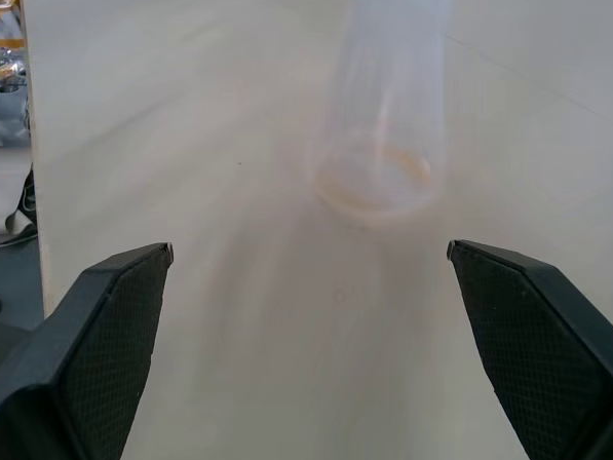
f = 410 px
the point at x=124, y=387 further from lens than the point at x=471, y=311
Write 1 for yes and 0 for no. 0
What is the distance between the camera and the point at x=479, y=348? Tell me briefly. Roughly 9.1 cm.
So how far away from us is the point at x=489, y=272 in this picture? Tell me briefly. Roughly 8.6 cm from the viewpoint.
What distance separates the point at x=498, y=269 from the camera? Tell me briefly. Somewhere near 8.2 cm.
